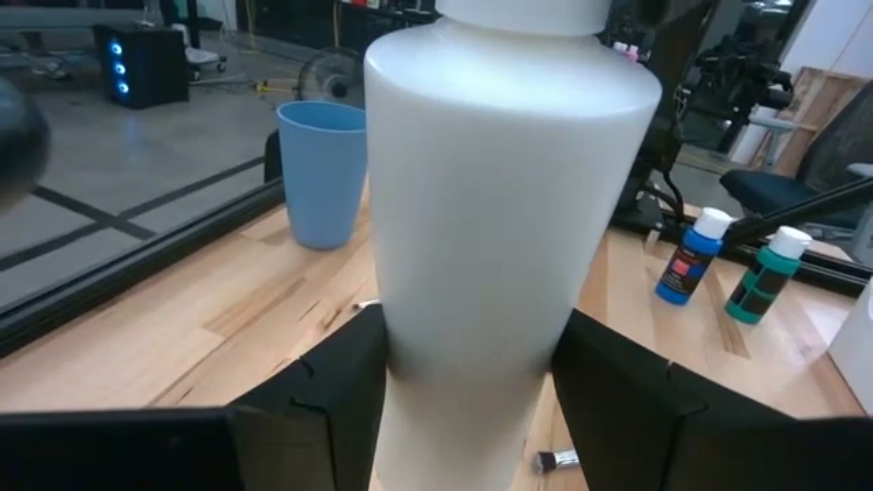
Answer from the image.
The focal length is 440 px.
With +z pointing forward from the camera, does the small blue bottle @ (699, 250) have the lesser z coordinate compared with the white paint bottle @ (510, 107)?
no
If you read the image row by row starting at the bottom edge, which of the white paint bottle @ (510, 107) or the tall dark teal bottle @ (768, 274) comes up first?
the tall dark teal bottle
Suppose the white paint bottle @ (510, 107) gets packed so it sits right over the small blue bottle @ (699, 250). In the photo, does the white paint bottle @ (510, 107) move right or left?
right
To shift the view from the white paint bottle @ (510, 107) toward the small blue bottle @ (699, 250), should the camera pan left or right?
right
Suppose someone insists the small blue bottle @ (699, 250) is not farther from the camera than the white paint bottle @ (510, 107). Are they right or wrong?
wrong
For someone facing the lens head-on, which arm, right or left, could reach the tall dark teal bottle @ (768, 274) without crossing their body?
left
